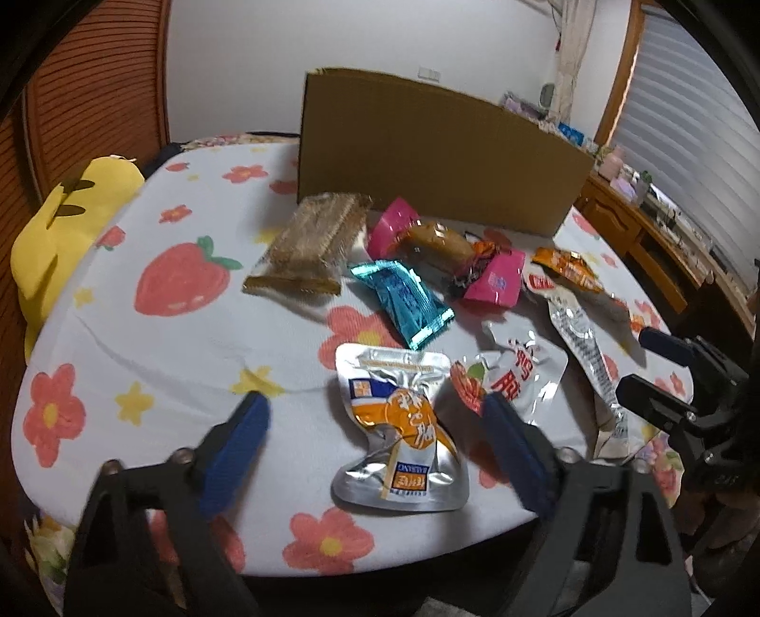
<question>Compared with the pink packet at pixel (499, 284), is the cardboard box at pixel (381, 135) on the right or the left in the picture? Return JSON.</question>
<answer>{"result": "left"}</answer>
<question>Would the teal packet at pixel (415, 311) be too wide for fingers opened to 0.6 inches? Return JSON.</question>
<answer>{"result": true}</answer>
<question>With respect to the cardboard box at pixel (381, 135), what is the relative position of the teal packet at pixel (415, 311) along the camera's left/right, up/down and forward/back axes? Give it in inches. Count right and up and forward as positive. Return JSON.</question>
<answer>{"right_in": 0.8, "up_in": -5.5, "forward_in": -1.2}</answer>
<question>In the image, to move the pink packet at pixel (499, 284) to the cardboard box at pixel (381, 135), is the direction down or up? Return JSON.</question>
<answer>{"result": "up"}</answer>
